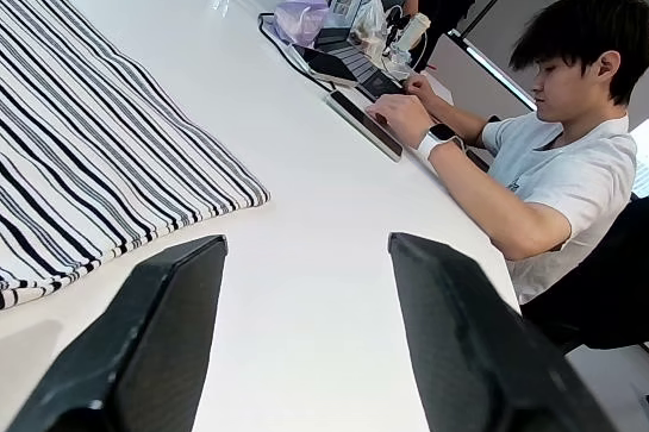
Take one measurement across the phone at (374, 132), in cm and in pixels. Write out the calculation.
True span ~ 13.7 cm
Edges: (329, 94), (400, 155)
Span in pixels = sqrt((400 - 329)**2 + (155 - 94)**2) = 94 px
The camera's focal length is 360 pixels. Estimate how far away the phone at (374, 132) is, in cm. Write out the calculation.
Distance from the camera = focal length * true span / span in pixels = 360 * 13.7 / 94 = 52.5 cm
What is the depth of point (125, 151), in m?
0.232
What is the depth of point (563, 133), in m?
0.749
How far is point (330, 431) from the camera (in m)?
0.184
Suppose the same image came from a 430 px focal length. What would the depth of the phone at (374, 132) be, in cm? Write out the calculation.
Distance from the camera = focal length * true span / span in pixels = 430 * 13.7 / 94 = 62.7 cm
